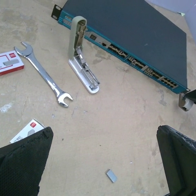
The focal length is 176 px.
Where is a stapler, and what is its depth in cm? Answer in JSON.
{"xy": [80, 61], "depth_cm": 41.2}
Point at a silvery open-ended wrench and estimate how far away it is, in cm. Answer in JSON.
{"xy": [43, 73], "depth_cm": 38.3}
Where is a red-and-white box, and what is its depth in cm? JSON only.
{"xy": [1, 63], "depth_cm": 33.4}
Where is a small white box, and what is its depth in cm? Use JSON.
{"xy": [27, 130], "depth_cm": 31.6}
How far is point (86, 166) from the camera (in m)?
0.365
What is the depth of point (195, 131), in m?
0.592
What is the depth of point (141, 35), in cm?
55.6
